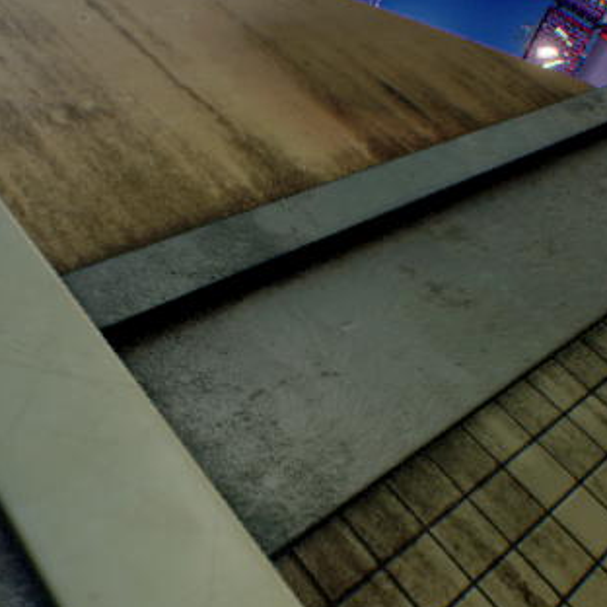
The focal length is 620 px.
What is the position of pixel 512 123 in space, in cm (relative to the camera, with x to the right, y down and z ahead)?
(77, -66, 240)

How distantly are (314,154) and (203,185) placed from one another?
17.6 inches

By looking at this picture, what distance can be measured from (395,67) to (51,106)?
1.46 metres

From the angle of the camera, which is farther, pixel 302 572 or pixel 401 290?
pixel 401 290

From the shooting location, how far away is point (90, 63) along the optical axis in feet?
7.32

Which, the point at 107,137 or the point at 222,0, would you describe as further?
the point at 222,0

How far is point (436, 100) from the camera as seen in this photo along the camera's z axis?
8.66 feet

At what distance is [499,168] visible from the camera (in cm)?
217

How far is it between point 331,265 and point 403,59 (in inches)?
58.2

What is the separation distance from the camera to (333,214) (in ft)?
5.85

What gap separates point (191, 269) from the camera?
151 cm

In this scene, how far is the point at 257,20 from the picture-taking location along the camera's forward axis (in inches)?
109

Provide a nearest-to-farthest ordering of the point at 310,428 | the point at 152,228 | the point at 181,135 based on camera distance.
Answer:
the point at 310,428, the point at 152,228, the point at 181,135

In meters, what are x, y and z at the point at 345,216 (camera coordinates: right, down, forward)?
(0.11, -0.24, 1.79)

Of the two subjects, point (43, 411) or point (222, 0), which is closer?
point (43, 411)

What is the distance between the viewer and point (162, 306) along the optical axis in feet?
4.63

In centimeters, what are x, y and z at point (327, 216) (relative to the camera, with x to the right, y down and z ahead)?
(6, -24, 177)

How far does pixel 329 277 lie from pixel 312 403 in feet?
1.41

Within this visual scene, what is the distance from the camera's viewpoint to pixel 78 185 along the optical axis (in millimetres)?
1785

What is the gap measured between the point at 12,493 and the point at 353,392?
79 centimetres

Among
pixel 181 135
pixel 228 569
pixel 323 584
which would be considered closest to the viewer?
pixel 228 569

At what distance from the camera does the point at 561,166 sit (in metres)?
2.43

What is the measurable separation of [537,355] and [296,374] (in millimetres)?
689
